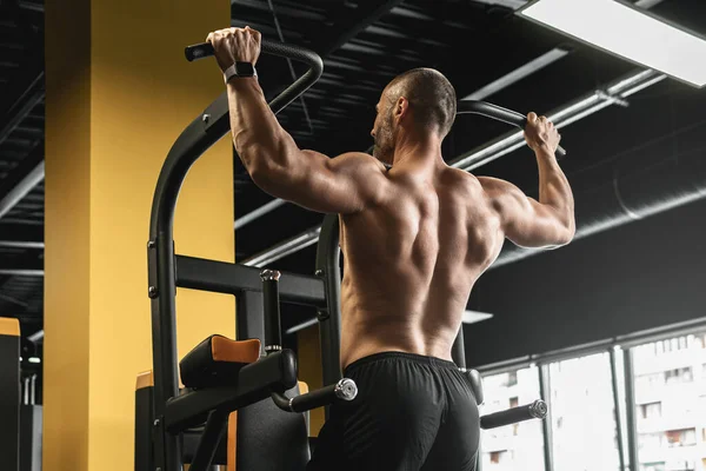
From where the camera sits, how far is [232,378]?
91.1 inches

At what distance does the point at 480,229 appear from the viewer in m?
2.36

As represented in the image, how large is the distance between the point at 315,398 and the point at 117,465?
1780mm

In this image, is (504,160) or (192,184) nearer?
(192,184)

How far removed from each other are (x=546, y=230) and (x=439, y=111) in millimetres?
505

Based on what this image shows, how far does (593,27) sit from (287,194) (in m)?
2.45

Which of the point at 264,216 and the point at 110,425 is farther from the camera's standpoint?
the point at 264,216

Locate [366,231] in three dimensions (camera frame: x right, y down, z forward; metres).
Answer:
(0.03, -0.01, 2.16)

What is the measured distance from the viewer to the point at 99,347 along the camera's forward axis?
3588 mm

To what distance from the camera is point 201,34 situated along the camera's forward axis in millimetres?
4375

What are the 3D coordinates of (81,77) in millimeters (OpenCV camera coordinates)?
(-1095, -639, 4039)

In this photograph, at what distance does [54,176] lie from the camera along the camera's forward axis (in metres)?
4.11

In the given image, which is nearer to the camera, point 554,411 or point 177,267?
point 177,267

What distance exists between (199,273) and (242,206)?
6.15m

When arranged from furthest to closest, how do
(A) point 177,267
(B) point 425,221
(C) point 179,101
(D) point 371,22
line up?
(D) point 371,22, (C) point 179,101, (A) point 177,267, (B) point 425,221

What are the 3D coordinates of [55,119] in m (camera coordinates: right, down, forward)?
(-1.25, -0.49, 4.20)

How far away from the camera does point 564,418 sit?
936cm

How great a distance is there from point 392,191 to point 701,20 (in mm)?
4532

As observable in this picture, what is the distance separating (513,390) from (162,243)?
7.70 m

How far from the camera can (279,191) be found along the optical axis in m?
2.04

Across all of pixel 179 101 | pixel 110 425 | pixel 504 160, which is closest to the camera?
pixel 110 425

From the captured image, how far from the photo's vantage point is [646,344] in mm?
8367

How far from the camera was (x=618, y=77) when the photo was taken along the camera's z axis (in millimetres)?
6027
